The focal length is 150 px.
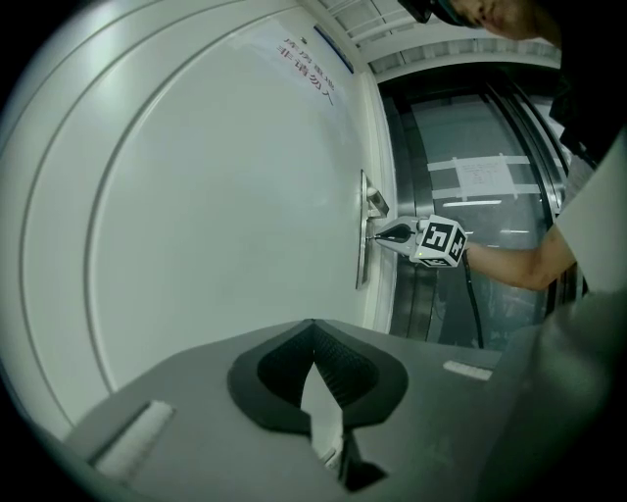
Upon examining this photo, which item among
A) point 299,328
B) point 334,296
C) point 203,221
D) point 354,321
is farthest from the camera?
point 354,321

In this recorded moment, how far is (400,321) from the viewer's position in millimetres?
591

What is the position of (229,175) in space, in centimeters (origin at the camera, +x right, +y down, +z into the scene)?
(-9.0, -7.8, 13.4)

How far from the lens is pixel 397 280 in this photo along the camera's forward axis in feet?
2.081

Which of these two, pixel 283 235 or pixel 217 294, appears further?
pixel 283 235

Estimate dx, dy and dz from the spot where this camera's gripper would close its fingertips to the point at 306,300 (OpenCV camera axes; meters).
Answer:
(-0.022, 0.028, 0.114)

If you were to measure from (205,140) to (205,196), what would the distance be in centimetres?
6.1

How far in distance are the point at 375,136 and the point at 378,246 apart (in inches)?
17.35

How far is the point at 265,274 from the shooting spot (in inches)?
6.74

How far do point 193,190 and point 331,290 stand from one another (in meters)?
0.259

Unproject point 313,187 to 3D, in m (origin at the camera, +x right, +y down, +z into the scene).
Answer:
(-0.004, -0.102, 0.235)

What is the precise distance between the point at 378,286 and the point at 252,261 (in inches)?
14.83

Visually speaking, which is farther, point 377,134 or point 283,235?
point 377,134

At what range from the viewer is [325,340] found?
87 mm

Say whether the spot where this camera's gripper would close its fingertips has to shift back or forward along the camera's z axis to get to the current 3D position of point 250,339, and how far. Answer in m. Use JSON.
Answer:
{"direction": "back", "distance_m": 0.037}

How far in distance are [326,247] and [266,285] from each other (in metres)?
0.130

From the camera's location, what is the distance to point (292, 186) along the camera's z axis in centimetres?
20.1

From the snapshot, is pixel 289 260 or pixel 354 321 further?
pixel 354 321

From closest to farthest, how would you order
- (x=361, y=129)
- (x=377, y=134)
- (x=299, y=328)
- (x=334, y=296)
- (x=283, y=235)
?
(x=299, y=328) < (x=283, y=235) < (x=334, y=296) < (x=361, y=129) < (x=377, y=134)

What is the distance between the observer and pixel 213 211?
0.409ft

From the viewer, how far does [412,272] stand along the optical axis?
59.7 cm

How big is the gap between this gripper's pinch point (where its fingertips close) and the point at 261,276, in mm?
93

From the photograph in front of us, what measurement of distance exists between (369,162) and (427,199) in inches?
19.67

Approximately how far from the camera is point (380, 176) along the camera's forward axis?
45.5cm

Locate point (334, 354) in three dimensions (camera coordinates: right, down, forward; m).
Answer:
(0.012, 0.064, 0.078)

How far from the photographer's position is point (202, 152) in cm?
11.0

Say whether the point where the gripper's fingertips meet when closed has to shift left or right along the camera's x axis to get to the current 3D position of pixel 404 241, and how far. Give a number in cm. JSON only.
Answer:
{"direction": "right", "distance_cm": 19.6}
